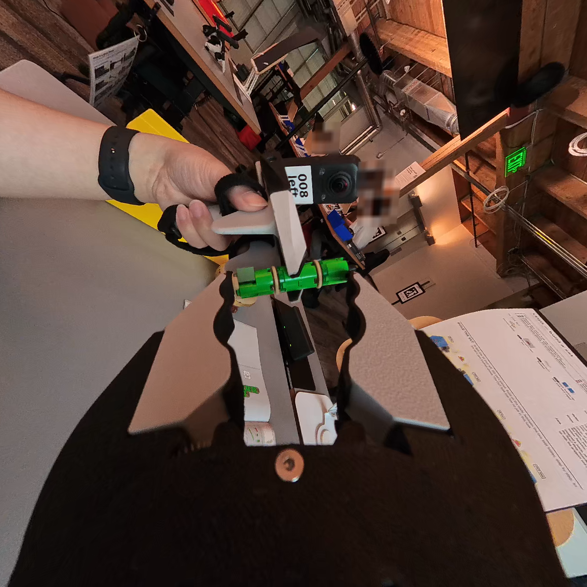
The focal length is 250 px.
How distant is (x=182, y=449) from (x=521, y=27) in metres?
3.884

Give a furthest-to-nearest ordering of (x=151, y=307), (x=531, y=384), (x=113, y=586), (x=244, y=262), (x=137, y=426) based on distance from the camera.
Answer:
(x=531, y=384) → (x=151, y=307) → (x=244, y=262) → (x=137, y=426) → (x=113, y=586)

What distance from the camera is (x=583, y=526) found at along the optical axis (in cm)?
224.9

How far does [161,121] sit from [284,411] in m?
0.631

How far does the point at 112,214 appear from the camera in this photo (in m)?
0.404

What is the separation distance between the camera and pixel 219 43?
1.487 m

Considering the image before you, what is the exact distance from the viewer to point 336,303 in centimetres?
379.2

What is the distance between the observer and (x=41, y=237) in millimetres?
302

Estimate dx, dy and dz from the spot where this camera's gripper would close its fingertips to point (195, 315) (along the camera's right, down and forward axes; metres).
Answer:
(-0.037, 0.022, -0.055)

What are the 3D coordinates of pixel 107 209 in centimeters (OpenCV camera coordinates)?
(-30.4, -13.7, 40.3)

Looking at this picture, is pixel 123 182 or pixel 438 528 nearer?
pixel 438 528

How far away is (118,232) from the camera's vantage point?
0.396 metres

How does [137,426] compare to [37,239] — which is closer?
[137,426]

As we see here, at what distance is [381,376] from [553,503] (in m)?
0.467

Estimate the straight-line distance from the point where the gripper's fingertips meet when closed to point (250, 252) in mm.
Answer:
63

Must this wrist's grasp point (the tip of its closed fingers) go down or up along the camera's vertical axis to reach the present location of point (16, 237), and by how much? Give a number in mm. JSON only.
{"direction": "up", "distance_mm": 51}

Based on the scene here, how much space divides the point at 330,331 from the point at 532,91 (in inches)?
125.09

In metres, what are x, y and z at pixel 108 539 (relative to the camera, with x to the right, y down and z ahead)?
(-0.031, 0.041, 0.041)

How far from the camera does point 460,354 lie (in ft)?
1.466

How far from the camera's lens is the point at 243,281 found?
13.7 centimetres

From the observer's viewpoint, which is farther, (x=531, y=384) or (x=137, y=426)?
(x=531, y=384)

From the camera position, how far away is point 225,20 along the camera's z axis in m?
3.041

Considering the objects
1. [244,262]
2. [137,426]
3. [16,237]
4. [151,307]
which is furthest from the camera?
[151,307]

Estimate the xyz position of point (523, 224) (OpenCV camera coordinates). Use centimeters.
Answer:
(361.7, -108.2, 386.6)

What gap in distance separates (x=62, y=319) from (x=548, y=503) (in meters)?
0.639

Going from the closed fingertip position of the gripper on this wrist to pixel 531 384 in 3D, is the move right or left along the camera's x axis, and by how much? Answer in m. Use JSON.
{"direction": "right", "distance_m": 0.387}

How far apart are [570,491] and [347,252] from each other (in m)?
2.357
